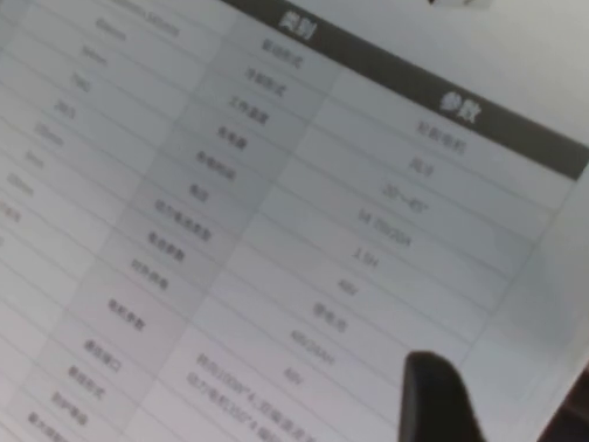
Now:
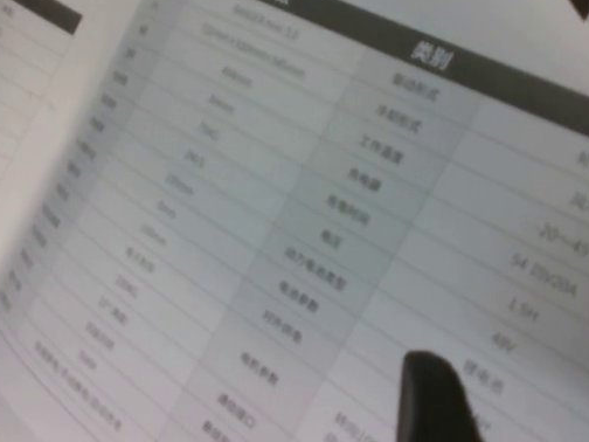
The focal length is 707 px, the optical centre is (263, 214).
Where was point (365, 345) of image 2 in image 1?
[227, 291]
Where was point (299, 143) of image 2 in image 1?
[171, 99]
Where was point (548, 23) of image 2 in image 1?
[400, 4]
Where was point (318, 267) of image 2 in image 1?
[186, 219]
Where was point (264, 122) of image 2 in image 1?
[137, 77]
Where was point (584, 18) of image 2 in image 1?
[432, 1]
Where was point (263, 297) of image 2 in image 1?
[132, 247]
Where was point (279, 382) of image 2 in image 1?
[146, 327]
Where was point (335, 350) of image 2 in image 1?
[200, 296]
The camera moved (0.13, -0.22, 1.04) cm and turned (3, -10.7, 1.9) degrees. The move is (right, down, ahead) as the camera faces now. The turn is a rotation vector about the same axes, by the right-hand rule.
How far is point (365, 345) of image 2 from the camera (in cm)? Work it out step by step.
Same point in image 1: (227, 291)
Lens distortion: small
Corrected for the turn = (227, 291) rotated by (-3, 10.7, -1.9) degrees = (363, 329)
Parallax in y = 329 - 345 = -16 px
Pixels from centre = 329 - 214 = 115 px
Depth = (focal length · move down - pixels from centre · move ahead) / parallax = (707 · (-0.22) - 115 · 1.04) / (-16) = (-155.54 - 119.6) / (-16) = -275.14 / (-16) = 17.2 cm
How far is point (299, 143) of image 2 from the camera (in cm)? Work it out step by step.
Same point in image 1: (171, 99)
Lens distortion: small
Corrected for the turn = (171, 99) rotated by (-3, 10.7, -1.9) degrees = (301, 138)
Parallax in y = 138 - 143 = -5 px, too small to triangulate
Depth by eye ≈ 19.4 cm
